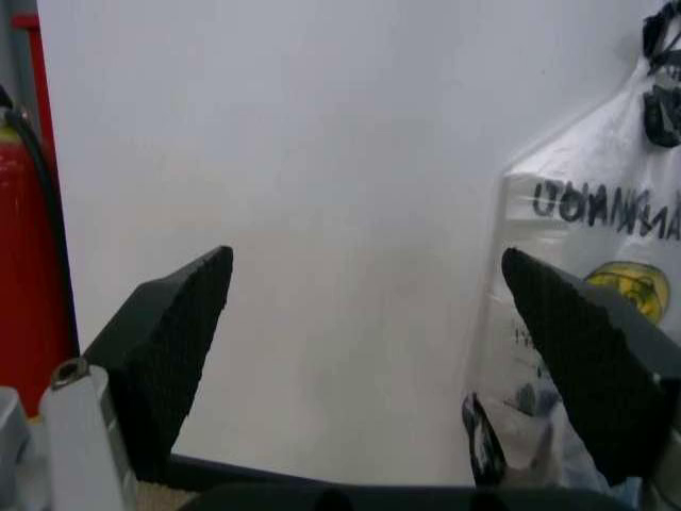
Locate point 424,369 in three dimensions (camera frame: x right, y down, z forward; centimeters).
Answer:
(12.9, 12.7, 52.5)

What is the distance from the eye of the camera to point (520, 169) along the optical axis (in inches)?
17.40

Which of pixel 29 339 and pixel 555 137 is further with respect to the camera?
pixel 29 339

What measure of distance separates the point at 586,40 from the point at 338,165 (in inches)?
12.66

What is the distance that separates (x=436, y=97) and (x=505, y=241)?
169 mm

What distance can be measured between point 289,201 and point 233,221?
0.288ft

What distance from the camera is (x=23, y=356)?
21.79 inches

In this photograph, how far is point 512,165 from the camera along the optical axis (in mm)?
448

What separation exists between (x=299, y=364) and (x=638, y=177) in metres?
0.49

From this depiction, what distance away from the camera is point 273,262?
511mm

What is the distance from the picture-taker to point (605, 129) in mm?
415

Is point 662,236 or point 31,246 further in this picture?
point 31,246

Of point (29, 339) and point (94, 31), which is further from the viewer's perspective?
point (29, 339)

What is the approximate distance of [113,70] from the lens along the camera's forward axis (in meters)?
0.47

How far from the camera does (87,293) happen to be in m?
0.55

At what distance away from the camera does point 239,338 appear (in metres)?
0.54

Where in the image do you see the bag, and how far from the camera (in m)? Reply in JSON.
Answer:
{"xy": [596, 214], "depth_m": 0.425}

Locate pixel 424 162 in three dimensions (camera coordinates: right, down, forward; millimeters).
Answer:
(113, -96, 462)
